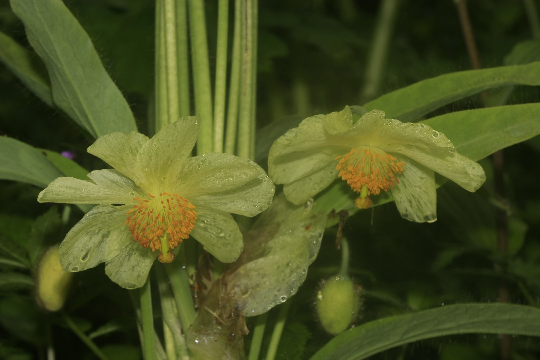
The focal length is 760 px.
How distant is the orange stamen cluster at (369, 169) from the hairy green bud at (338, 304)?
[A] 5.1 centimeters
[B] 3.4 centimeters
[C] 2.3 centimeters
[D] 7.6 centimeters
A
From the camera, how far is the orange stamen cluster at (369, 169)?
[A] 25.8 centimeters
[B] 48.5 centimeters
A
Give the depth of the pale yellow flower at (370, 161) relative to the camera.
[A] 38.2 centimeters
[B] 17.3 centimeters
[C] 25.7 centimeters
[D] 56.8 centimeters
C
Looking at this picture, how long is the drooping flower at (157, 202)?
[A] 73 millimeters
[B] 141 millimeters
A
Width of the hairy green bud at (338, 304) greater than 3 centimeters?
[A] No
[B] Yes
A
